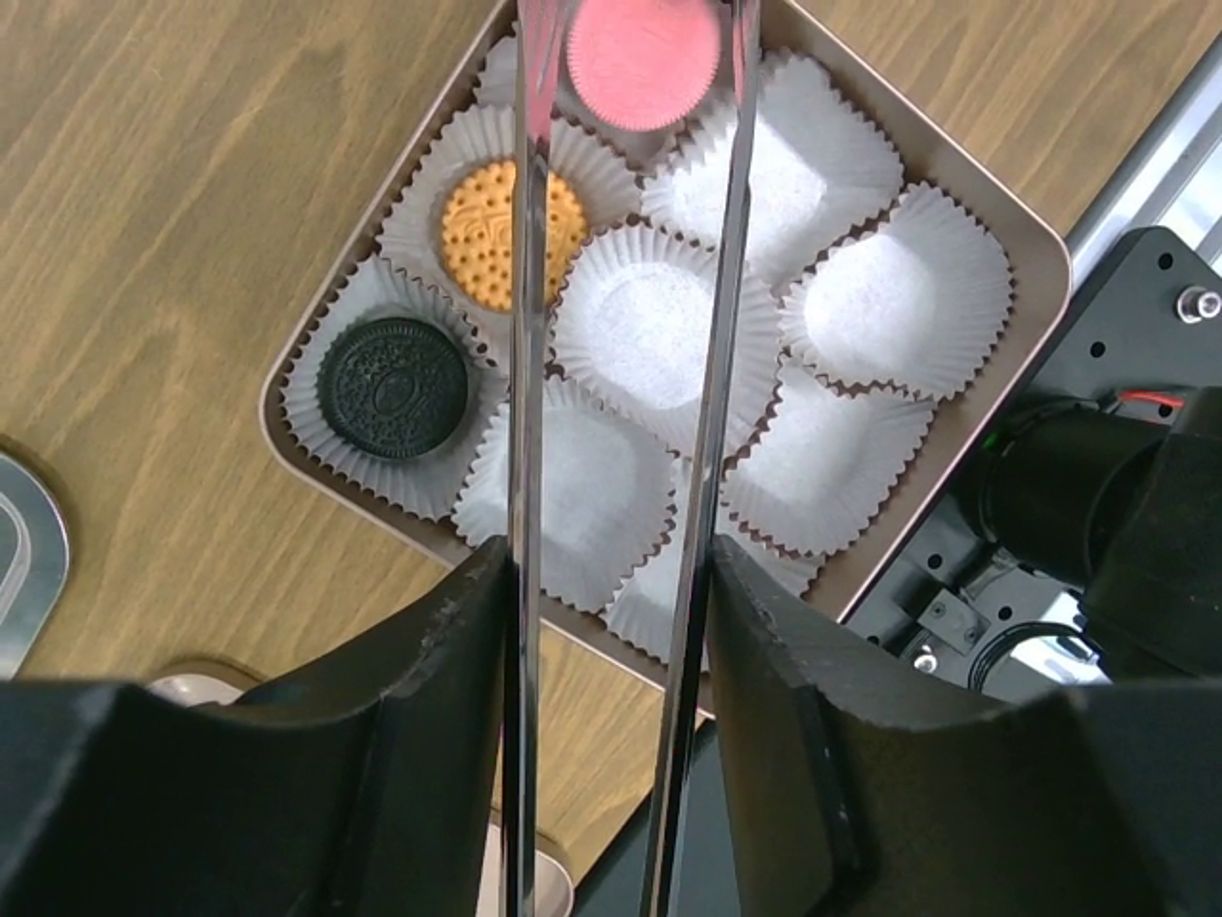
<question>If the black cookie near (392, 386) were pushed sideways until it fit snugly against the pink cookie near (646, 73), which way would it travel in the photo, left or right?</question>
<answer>right</answer>
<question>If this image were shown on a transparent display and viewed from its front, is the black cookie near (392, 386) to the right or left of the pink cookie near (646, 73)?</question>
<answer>left</answer>
